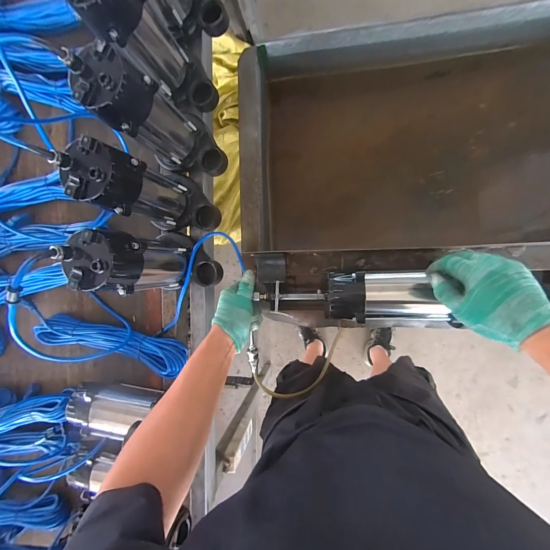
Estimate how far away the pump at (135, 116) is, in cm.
45.9
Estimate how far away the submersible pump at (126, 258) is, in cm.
47.3
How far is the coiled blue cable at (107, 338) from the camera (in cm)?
59.7
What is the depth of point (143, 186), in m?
0.41
